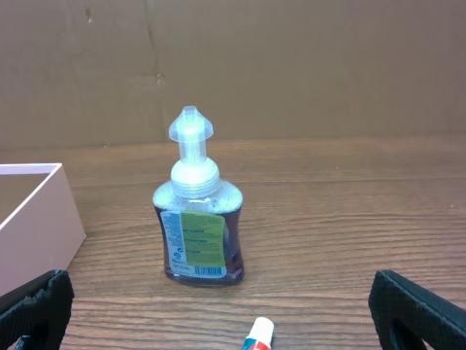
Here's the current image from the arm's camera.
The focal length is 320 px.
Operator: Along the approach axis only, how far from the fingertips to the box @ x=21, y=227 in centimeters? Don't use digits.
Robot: Fifteen centimetres.
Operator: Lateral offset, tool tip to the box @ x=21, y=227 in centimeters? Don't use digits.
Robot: Left by seventeen centimetres.
